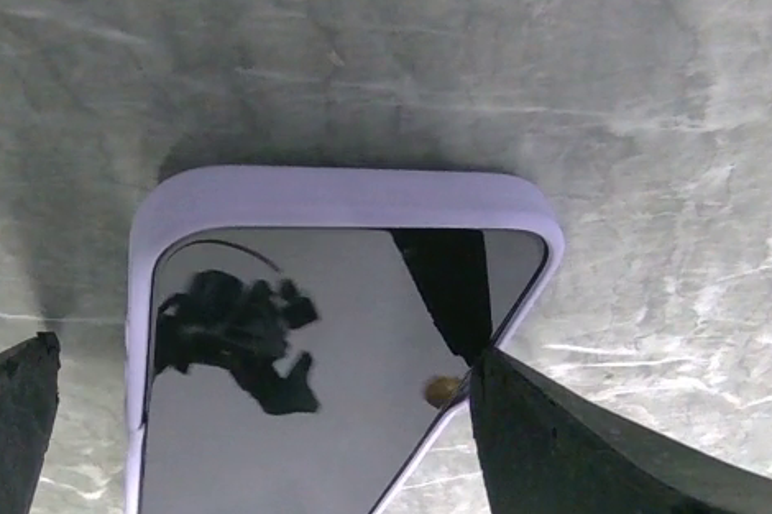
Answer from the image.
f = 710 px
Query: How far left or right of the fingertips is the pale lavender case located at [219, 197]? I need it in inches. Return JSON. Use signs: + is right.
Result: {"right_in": -0.2}
